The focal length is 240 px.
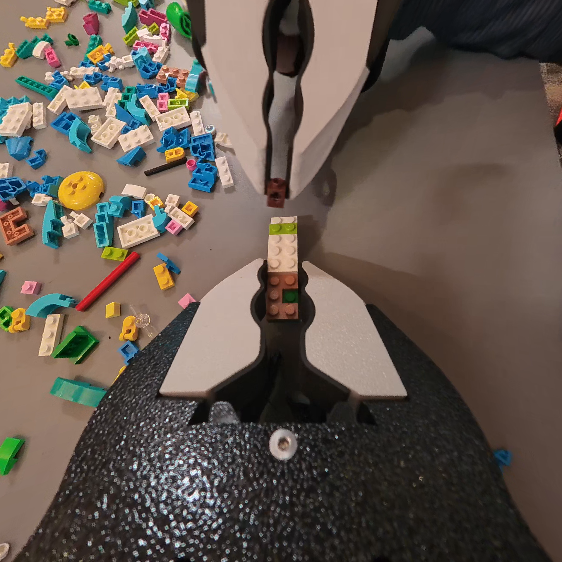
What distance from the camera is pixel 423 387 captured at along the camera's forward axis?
0.065 meters

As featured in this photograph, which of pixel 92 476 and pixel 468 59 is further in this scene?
pixel 468 59

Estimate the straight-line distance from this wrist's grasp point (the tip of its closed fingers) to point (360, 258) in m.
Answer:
0.050

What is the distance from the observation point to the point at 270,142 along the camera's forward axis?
9.6 cm

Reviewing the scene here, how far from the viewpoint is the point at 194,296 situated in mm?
146

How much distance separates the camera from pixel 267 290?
0.122 m

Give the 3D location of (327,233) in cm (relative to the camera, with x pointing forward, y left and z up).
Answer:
(15.4, -3.1, 3.1)

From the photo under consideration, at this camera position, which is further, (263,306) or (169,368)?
(263,306)

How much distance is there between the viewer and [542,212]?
15.1cm

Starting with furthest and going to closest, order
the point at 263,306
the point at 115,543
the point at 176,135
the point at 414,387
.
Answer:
the point at 176,135, the point at 263,306, the point at 414,387, the point at 115,543

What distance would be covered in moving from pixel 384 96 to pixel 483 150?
0.273 feet

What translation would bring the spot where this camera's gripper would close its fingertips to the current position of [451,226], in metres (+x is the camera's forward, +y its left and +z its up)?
(0.008, -0.109, 0.026)

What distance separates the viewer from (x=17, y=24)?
8.96 inches

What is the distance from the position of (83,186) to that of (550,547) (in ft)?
1.055

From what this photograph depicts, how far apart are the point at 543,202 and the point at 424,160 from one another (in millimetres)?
78

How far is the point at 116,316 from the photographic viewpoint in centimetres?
14.4

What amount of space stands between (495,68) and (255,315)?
0.888ft

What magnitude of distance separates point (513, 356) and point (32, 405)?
0.877ft

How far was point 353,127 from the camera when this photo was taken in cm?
17.7

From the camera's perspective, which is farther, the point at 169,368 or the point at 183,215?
the point at 183,215

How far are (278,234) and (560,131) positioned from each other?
1.258 ft

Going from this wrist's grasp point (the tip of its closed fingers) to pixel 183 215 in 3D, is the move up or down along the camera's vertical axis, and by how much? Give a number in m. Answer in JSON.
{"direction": "up", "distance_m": 0.034}

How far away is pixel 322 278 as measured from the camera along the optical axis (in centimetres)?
11.0

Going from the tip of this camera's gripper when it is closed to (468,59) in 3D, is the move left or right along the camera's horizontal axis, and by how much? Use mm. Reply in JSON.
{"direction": "right", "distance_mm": 151}

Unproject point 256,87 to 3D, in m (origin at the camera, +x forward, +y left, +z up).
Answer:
(0.091, 0.009, 0.074)

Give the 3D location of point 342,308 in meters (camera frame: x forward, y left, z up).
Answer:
(0.093, -0.024, -0.011)

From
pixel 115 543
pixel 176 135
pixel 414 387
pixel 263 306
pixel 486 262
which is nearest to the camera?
pixel 115 543
